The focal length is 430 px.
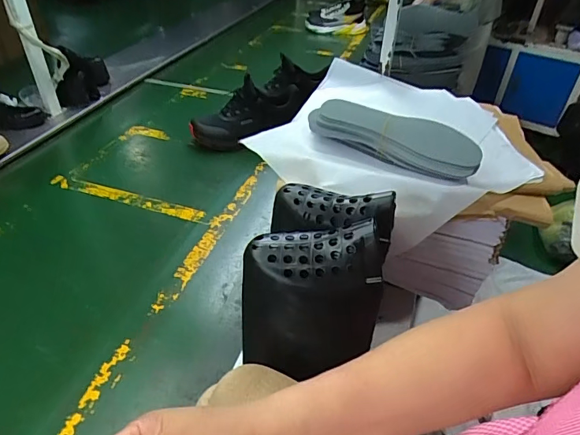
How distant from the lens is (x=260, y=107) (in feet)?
3.68

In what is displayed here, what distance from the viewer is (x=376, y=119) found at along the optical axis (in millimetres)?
658

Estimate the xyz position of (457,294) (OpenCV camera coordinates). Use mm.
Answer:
(282, 131, 745)

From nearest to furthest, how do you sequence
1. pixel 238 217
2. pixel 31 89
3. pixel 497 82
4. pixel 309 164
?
pixel 309 164 → pixel 238 217 → pixel 31 89 → pixel 497 82

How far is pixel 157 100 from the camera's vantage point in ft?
4.44

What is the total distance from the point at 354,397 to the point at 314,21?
2.06 meters

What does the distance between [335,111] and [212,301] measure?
0.38 meters

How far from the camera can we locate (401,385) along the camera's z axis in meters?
0.29

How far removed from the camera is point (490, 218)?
25.37 inches

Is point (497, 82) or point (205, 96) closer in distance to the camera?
point (205, 96)

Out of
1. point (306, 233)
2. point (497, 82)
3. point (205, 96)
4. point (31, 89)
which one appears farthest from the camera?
point (497, 82)

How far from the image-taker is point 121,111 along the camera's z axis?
1.27 meters

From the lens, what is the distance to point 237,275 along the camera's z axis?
80.1 cm

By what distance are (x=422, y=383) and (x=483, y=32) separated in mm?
2468

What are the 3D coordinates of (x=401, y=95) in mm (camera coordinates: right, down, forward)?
(214, -234, 844)

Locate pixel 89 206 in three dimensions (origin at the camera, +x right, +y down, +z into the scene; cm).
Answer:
(-46.1, -2.5, 97.8)

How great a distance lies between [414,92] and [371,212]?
1.403ft

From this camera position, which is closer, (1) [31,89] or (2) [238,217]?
(2) [238,217]

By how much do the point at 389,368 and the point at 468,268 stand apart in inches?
18.31

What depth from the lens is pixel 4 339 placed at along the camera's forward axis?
0.68 m

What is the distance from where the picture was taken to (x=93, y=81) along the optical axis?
1.33 m

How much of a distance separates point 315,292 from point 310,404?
19.9cm

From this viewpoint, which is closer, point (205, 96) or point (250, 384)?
point (250, 384)
